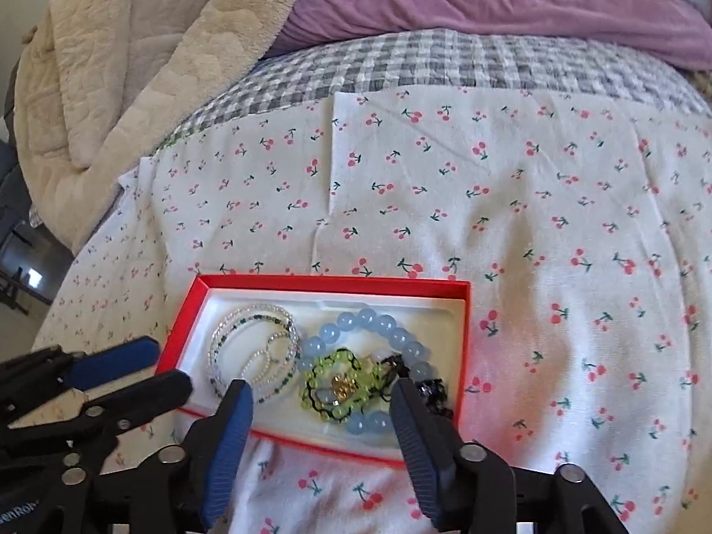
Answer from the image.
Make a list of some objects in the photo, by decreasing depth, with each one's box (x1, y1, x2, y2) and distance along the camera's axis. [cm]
1. red and white box: [157, 274, 471, 465]; 17.5 cm
2. blue bead bracelet: [297, 307, 435, 435]; 16.8 cm
3. green bead bracelet: [301, 348, 387, 423]; 16.5 cm

